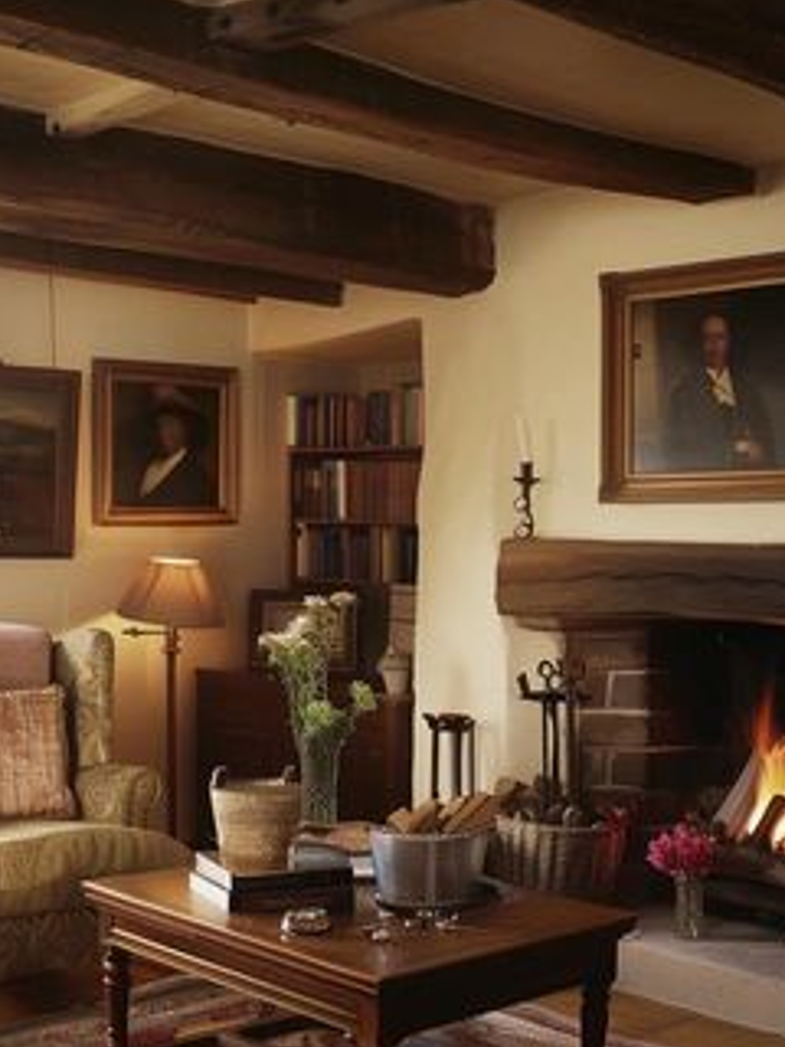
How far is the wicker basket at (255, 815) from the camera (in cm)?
356.8
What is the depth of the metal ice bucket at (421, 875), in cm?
347.1
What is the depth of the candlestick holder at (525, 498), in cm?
504.3
